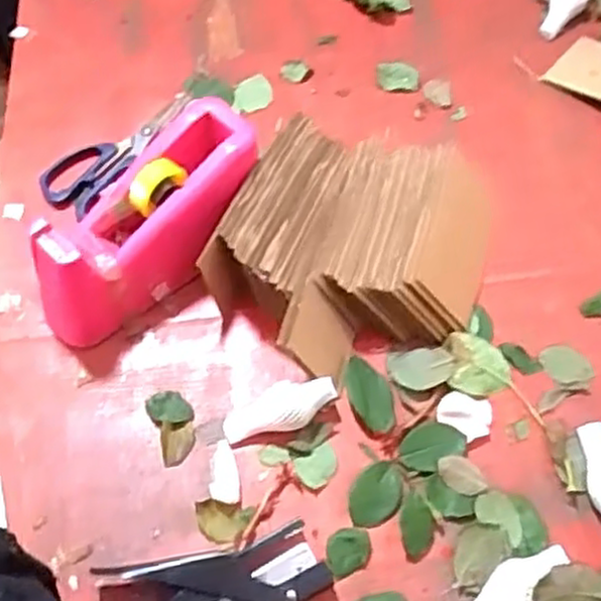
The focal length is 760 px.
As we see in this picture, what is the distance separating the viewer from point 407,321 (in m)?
0.59

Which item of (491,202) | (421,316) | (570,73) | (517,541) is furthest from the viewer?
(570,73)

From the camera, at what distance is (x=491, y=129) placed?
2.320 ft

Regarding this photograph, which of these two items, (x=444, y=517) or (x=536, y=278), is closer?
(x=444, y=517)

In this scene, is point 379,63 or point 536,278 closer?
point 536,278

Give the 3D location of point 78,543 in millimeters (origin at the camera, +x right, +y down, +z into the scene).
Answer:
(-153, 166, 523)

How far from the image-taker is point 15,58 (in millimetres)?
769

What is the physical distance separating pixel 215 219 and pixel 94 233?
0.304ft

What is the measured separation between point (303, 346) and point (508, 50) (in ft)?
1.34

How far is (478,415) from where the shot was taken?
1.874 feet

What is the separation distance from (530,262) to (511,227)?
0.03 meters

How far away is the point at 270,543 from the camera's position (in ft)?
1.66

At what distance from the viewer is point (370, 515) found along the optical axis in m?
0.54

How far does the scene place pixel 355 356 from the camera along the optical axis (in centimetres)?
59.0

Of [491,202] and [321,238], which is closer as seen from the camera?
[321,238]

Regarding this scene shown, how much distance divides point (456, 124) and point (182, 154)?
0.28 meters

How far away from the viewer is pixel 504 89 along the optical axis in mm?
733

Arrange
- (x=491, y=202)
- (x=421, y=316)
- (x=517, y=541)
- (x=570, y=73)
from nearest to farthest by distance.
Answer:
(x=517, y=541)
(x=421, y=316)
(x=491, y=202)
(x=570, y=73)

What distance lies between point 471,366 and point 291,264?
0.526 ft

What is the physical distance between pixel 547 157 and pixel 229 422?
0.38 metres

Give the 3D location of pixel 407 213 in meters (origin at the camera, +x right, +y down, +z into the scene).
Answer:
(0.084, -0.069, 0.593)

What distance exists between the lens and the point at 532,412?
0.58 m

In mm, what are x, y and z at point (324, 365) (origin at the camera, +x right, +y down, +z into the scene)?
(17, 47, 559)
